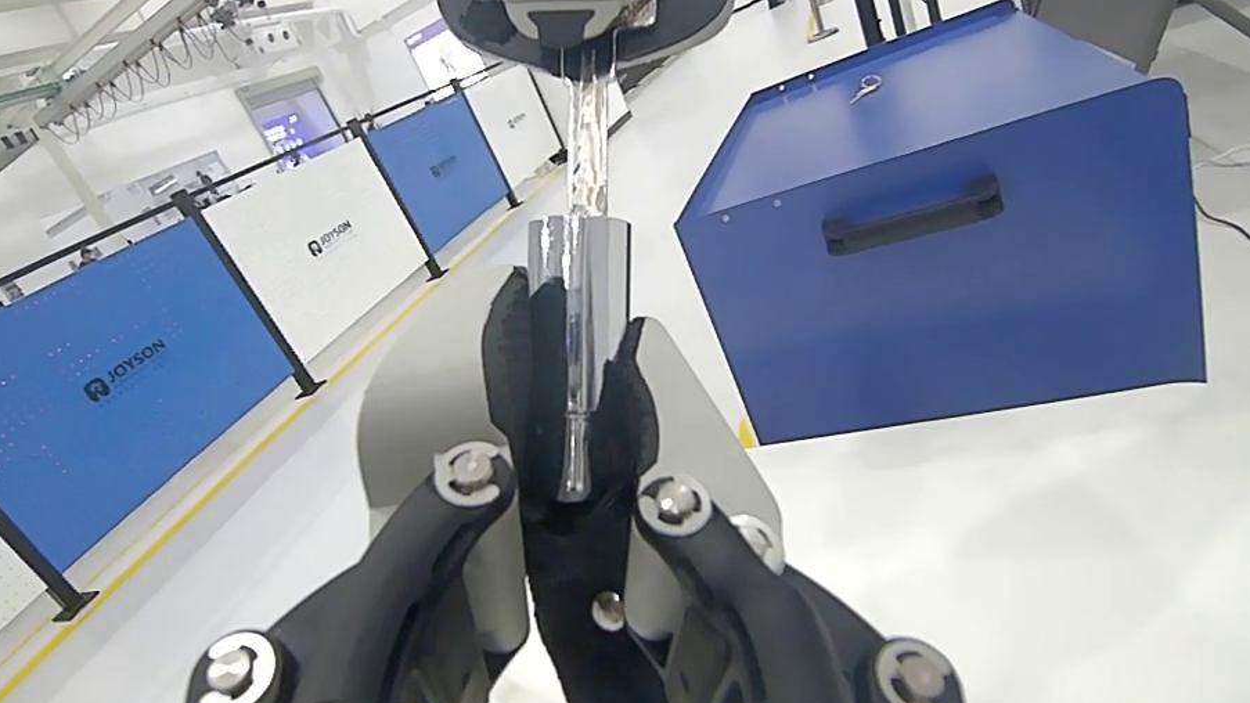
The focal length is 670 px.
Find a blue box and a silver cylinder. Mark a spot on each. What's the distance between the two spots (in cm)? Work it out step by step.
Blue box: pixel (982, 231), depth ≈ 55.3 cm
Silver cylinder: pixel (582, 252), depth ≈ 11.9 cm
Offset across the image ≈ 34.9 cm
Depth offset = 55.3 - 11.9 = 43.4 cm
Distance = √(offset across the image² + depth offset²) = √(34.9² + 43.4²) = 55.7 cm
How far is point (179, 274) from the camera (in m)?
3.03
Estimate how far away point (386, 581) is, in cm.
7.8
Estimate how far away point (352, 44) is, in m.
6.50
